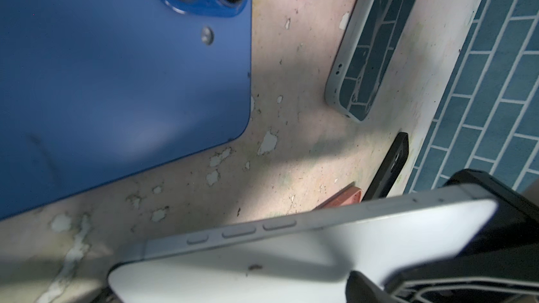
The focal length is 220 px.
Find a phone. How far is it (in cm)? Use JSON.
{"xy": [222, 279], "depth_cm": 8.8}
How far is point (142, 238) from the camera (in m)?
0.096
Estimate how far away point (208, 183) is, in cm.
11.2
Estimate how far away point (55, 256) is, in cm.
7.5
